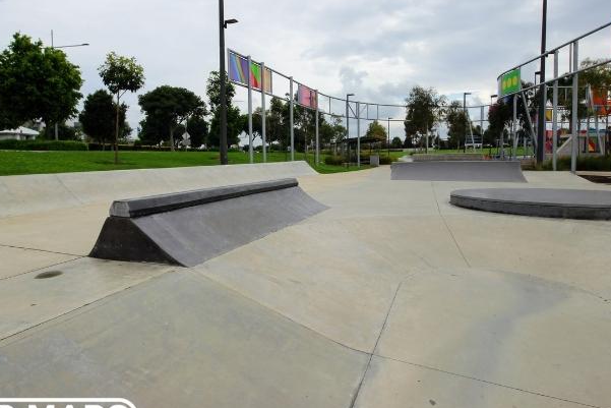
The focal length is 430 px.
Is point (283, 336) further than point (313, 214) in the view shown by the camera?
No

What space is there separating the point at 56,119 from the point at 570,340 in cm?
3546

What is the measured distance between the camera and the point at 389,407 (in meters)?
2.50

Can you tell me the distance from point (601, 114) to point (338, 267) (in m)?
32.7

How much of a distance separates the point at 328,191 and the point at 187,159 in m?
13.8

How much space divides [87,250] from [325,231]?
2.95 meters

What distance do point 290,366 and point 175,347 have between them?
2.24 ft

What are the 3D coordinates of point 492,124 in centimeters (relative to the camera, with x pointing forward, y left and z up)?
(4225, -1781, 768)

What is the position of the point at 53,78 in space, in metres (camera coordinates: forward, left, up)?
(29.26, 18.06, 8.95)

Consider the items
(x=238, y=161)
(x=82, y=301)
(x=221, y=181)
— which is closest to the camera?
(x=82, y=301)

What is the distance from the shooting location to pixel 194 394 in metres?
2.13

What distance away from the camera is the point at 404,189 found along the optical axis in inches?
483

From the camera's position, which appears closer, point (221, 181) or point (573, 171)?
point (221, 181)

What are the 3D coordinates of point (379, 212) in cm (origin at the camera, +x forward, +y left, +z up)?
(771, -129, -13)

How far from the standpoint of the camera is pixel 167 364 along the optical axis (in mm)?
2289

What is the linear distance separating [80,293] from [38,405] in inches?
44.5

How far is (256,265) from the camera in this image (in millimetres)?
4122

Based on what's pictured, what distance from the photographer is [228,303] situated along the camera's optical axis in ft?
10.3

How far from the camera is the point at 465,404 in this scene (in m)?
2.60

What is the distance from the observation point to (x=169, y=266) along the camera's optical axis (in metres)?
3.56

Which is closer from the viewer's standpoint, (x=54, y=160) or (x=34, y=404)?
(x=34, y=404)

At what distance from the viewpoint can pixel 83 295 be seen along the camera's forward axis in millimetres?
2819

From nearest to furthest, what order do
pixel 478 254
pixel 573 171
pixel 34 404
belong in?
pixel 34 404, pixel 478 254, pixel 573 171
